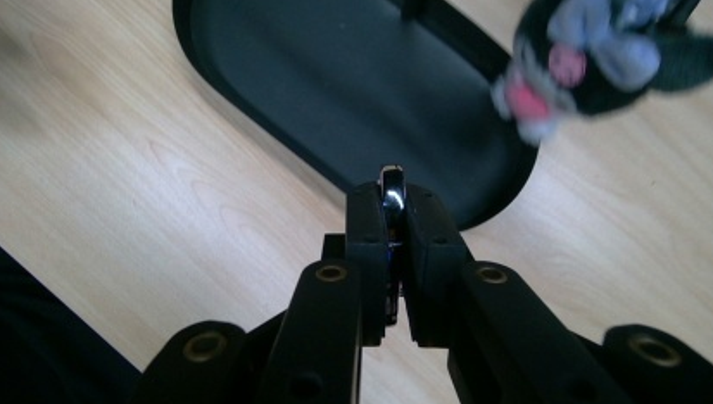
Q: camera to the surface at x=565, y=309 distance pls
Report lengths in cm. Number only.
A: 29.9
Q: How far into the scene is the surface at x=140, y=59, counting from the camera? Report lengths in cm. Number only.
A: 29.5
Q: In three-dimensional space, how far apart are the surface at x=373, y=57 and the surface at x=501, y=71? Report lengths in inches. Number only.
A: 3.9
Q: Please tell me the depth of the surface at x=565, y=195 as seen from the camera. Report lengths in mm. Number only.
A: 300
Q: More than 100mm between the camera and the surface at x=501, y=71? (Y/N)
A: Y
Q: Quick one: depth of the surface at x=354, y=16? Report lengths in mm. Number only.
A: 294
